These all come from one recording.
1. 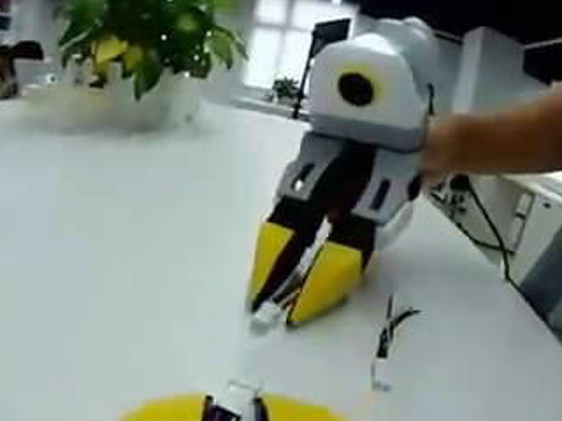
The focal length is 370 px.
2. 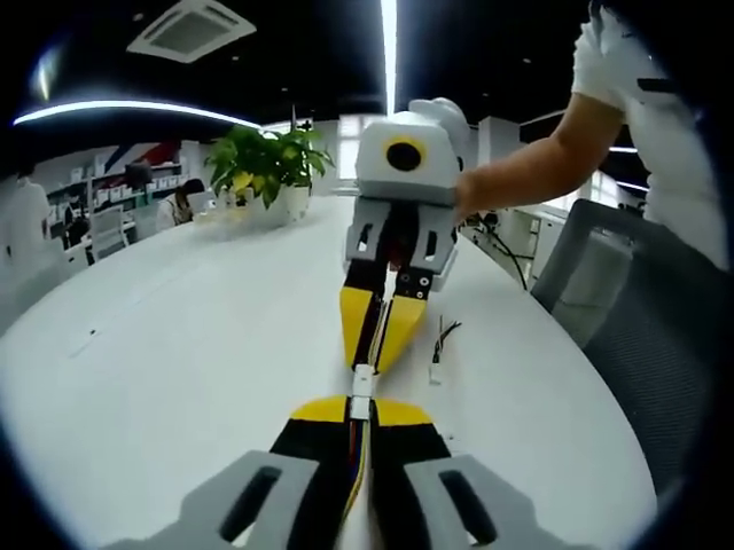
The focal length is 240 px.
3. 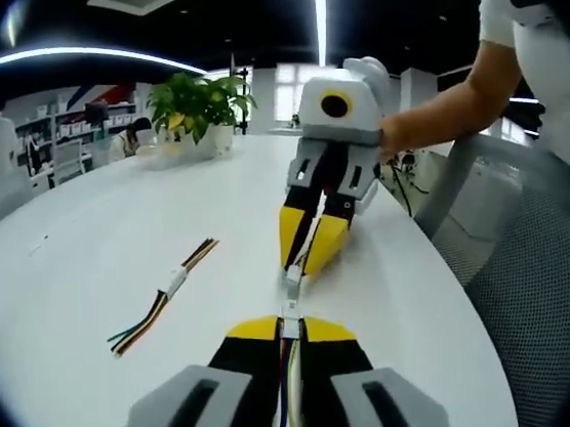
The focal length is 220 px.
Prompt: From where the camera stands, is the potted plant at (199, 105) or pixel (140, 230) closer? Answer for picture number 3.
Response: pixel (140, 230)

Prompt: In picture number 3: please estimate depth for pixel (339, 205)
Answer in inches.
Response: 6.6 inches

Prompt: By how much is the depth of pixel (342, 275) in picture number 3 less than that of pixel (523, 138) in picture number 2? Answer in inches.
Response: 131.9 inches

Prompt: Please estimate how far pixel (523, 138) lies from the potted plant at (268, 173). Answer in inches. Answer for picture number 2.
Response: 211.8 inches

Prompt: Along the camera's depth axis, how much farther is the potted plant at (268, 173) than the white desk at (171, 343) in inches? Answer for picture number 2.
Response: 14.5 inches

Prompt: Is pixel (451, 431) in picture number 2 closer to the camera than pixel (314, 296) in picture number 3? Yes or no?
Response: yes

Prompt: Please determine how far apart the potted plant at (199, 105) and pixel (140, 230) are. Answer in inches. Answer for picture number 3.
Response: 19.2 inches

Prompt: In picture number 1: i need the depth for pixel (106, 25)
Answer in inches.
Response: 20.4 inches

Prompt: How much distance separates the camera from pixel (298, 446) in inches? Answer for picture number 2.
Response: 2.4 inches

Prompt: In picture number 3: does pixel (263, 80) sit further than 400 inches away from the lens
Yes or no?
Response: no

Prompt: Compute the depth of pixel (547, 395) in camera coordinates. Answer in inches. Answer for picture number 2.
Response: 5.1 inches

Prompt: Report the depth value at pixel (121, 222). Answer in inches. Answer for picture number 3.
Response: 10.3 inches

